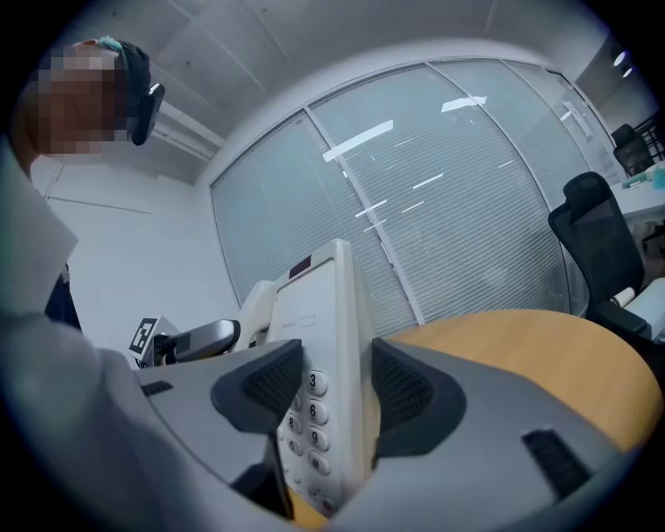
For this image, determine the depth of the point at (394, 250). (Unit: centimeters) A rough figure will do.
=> 75cm
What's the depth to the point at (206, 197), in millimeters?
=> 1130mm
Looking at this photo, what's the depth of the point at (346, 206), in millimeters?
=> 818mm
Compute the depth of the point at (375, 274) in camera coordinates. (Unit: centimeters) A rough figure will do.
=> 79cm
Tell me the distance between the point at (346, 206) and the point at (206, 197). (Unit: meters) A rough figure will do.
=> 1.31m
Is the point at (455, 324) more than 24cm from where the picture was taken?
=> Yes
